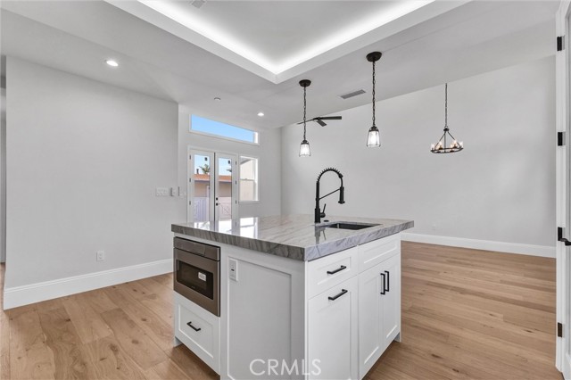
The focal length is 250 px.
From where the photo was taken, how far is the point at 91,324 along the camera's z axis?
2.32 m

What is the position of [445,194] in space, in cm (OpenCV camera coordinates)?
(335, 10, 533)

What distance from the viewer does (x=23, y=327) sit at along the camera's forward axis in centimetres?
226

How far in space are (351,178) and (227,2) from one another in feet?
16.8

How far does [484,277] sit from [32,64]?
611 centimetres

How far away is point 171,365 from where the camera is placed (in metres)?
1.74

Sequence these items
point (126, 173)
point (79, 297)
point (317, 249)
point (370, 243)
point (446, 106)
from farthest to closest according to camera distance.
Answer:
point (446, 106), point (126, 173), point (79, 297), point (370, 243), point (317, 249)

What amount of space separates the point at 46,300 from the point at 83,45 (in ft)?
9.13

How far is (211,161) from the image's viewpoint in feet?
20.2

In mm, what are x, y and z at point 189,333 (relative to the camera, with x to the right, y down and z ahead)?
(-686, 1024, 1819)

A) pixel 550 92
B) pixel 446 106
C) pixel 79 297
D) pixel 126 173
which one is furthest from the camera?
pixel 446 106

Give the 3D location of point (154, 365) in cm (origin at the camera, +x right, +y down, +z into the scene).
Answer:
(-90, 120, 174)

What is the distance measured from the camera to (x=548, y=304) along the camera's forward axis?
8.61 feet

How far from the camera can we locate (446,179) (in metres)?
5.32

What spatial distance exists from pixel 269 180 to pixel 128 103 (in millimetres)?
4634

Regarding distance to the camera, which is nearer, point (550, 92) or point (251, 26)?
point (251, 26)

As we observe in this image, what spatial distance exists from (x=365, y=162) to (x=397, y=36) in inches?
167

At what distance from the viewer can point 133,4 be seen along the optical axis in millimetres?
2014

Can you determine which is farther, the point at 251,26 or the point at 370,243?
the point at 251,26

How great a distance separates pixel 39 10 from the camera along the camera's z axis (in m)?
1.96

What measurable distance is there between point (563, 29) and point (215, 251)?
2.74 meters

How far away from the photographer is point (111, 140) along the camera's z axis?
3.41m

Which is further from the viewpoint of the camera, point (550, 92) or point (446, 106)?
point (446, 106)
